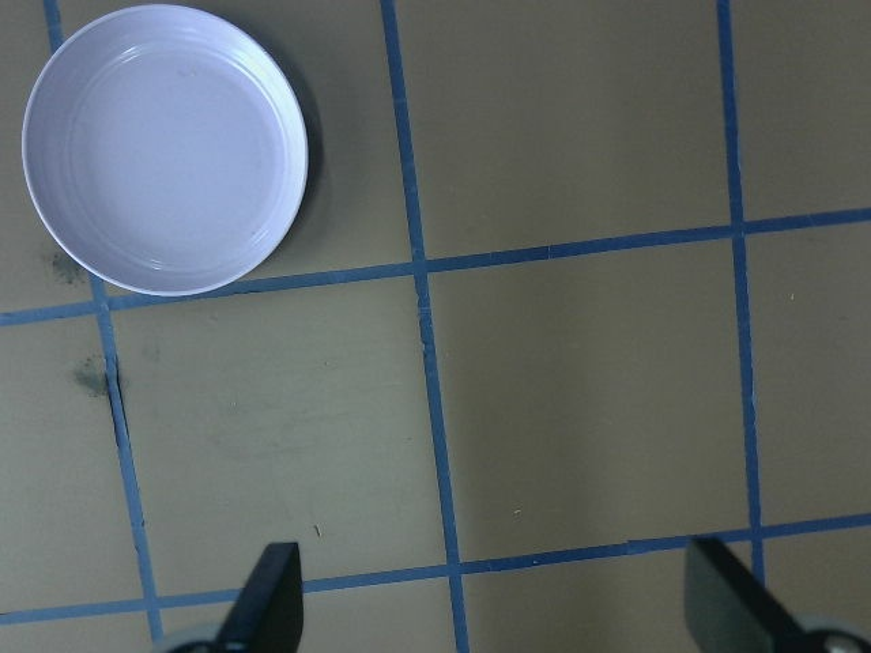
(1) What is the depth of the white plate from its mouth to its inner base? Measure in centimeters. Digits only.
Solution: 2.3
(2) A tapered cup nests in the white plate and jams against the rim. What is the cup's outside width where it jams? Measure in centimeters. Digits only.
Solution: 18.7
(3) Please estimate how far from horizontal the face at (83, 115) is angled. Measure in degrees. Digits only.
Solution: 22
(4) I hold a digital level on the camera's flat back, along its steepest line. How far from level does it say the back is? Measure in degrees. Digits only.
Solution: 6
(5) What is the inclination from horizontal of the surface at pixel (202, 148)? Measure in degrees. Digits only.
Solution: 0
